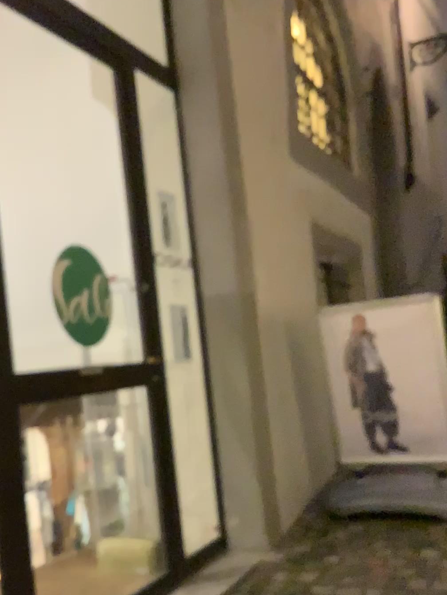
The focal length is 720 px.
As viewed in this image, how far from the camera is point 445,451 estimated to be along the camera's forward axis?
381 cm

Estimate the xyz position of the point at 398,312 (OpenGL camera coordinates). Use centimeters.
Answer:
(92, -8, -378)

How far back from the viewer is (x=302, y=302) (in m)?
4.68

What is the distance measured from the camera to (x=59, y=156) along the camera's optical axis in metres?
4.68

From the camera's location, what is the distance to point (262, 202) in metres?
4.11

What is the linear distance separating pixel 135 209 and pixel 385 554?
195 cm

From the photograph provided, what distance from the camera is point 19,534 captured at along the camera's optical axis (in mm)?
2224

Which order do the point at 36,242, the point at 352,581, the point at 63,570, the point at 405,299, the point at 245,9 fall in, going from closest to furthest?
the point at 352,581, the point at 63,570, the point at 405,299, the point at 245,9, the point at 36,242

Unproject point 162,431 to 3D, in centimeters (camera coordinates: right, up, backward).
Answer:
(-27, -60, -316)

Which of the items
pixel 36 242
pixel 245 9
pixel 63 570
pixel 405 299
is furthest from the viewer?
pixel 36 242

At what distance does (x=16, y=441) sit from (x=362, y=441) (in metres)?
2.31

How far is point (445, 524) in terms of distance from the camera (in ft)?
11.5

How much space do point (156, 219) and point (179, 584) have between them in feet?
5.98

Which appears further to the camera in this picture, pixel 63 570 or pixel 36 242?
pixel 36 242

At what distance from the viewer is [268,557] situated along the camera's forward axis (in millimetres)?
3354

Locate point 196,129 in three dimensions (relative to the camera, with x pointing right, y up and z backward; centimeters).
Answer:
(-14, 86, -372)

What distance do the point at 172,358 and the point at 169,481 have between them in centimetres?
69

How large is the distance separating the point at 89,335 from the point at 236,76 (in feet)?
6.68

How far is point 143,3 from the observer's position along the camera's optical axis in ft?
13.5

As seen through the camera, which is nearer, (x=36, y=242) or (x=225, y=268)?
(x=225, y=268)

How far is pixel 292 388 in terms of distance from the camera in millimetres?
4324

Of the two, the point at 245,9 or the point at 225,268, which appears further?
the point at 245,9

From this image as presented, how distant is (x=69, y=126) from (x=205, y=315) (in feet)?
6.00
